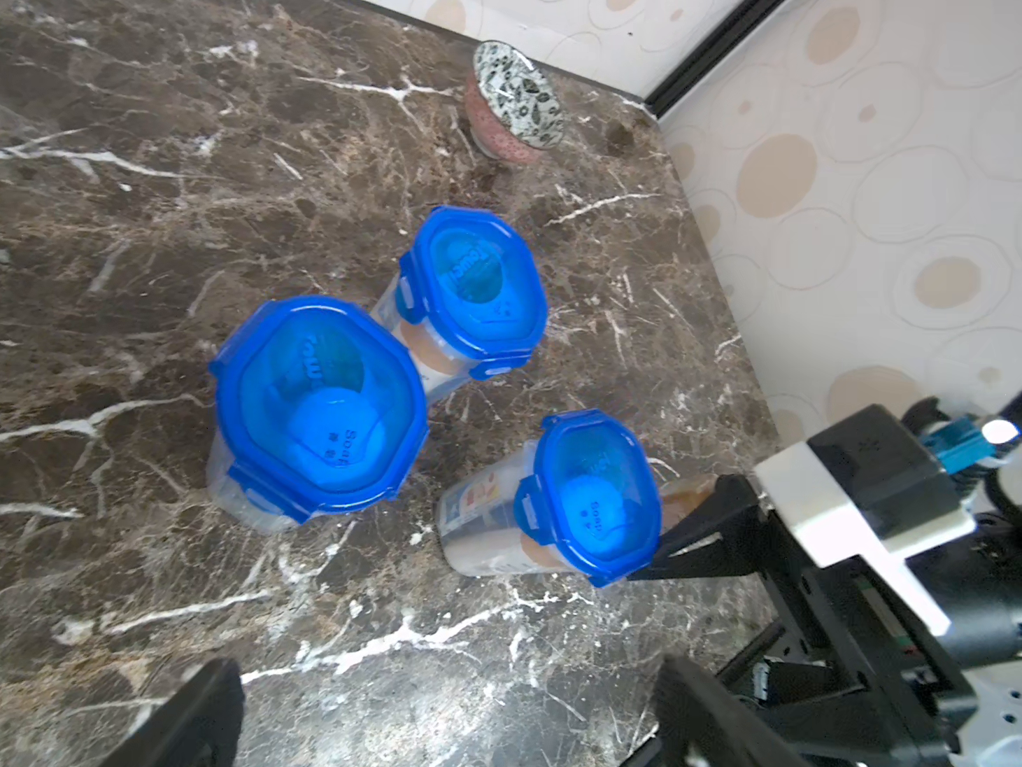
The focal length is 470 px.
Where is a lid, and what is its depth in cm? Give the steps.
Location: (321, 400)
Edges: (297, 297), (343, 511)
Apparent size = √((343 - 297)² + (511 - 297)²) = 219 px
Physical size ≈ 8.4 cm
Depth = focal length · physical size / apparent size = 470 · 8.4 / 219 = 18.0 cm
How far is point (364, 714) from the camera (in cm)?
30.1
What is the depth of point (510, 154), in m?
0.477
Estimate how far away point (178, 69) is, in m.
0.354
